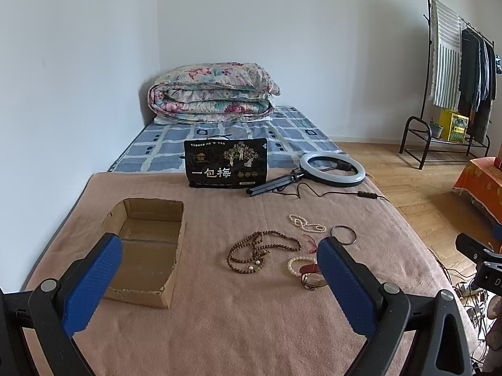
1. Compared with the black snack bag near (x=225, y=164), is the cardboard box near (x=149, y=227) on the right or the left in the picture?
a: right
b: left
b
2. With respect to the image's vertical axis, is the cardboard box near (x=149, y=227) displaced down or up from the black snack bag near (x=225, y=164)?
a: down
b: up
a
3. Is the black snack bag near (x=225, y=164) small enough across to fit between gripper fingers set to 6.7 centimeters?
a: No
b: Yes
a
